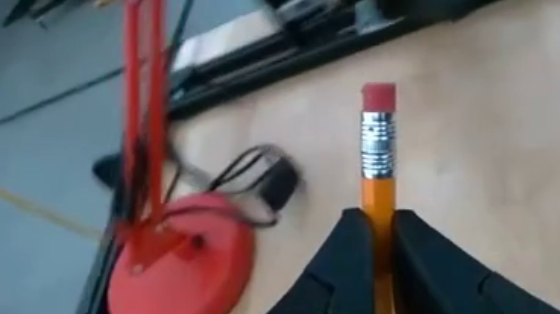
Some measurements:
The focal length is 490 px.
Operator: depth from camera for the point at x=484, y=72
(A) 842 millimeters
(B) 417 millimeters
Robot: (B) 417 millimeters
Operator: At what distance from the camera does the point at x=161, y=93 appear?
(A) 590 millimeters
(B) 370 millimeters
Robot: (B) 370 millimeters
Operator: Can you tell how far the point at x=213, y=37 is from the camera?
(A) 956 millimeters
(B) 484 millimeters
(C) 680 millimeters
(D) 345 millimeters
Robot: (C) 680 millimeters
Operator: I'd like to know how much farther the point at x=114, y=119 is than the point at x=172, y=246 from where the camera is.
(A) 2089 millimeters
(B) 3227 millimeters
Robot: (A) 2089 millimeters
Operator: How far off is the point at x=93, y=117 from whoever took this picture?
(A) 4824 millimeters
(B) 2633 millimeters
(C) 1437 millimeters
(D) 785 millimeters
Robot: (B) 2633 millimeters
